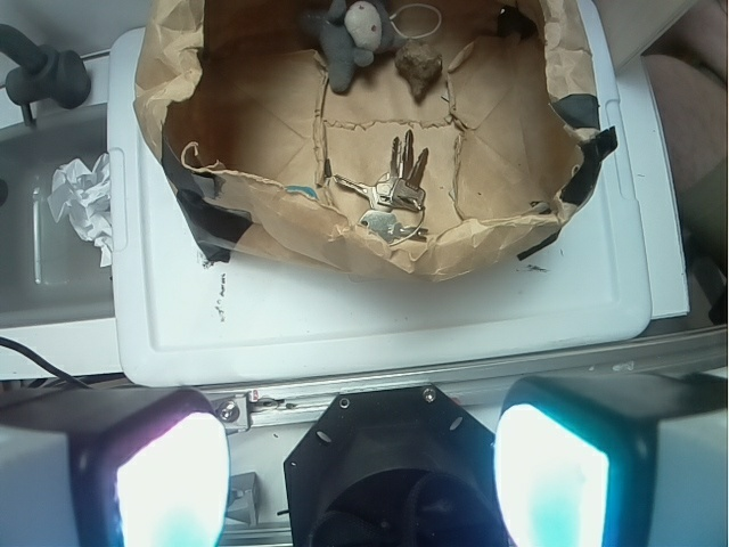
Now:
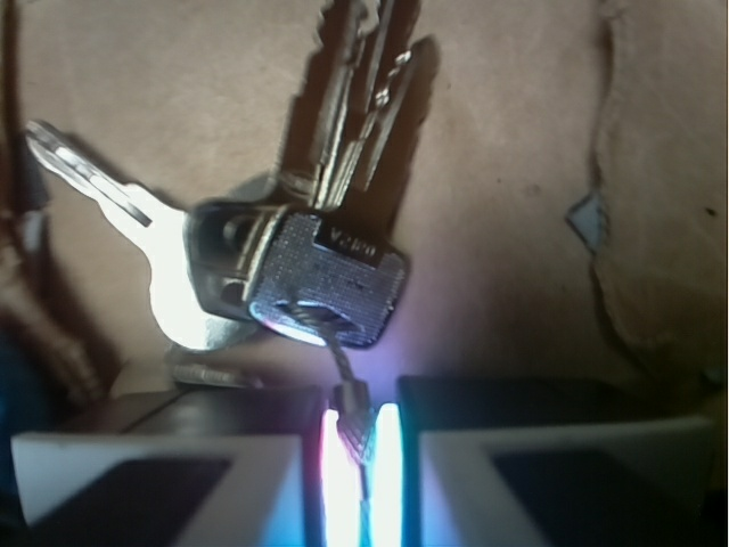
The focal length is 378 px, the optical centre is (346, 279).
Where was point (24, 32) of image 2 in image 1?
[328, 135]
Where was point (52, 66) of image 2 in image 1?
[336, 145]
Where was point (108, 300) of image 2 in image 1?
[341, 201]
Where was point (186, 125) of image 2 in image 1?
[368, 165]
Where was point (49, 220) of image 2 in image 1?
[329, 180]
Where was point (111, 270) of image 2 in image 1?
[343, 194]
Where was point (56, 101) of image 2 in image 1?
[336, 154]
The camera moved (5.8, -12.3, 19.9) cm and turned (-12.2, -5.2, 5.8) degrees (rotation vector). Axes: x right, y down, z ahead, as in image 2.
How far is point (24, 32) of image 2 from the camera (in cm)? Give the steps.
Match in image 1: (328, 135)
Lens distortion: too large to triangulate
Estimated depth ≈ 6.1 cm
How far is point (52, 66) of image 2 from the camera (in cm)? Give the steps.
Match in image 1: (336, 145)
Lens distortion: too large to triangulate
Estimated depth ≈ 6.2 cm
